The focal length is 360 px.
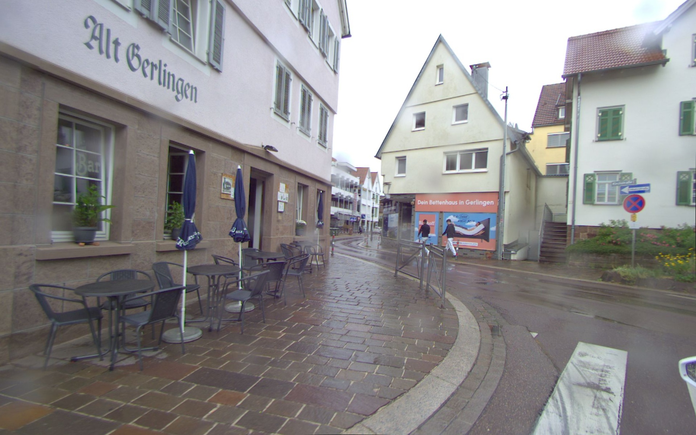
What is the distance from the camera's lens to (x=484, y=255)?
17604 mm

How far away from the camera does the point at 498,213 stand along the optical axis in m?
17.0

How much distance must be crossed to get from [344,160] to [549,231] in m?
59.4

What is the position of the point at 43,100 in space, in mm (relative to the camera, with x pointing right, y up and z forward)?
(-3145, 1172, 3653)

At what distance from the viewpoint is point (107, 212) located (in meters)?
4.61

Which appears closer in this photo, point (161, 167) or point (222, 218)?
point (161, 167)

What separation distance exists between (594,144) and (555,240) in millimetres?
4376

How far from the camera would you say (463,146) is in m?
18.8

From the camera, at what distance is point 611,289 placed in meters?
11.1

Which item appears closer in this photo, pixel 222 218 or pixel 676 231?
pixel 222 218

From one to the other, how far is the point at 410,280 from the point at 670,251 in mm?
10143

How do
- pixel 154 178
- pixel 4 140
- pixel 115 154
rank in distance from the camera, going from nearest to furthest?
pixel 4 140
pixel 115 154
pixel 154 178

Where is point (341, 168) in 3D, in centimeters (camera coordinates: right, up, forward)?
(-181, 976, 7004)

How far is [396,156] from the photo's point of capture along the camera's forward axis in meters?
21.8

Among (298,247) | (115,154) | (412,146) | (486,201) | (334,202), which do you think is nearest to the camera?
(115,154)

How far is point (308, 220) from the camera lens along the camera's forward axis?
436 inches

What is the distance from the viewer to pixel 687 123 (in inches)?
553

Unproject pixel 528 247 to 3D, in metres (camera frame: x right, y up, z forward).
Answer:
(10.18, -1.52, 20.43)

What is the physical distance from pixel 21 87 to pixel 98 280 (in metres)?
2.16

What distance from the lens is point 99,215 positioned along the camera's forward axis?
4.56m

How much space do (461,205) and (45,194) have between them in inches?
698

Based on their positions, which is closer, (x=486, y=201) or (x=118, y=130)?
(x=118, y=130)

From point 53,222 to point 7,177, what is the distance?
36.6 inches
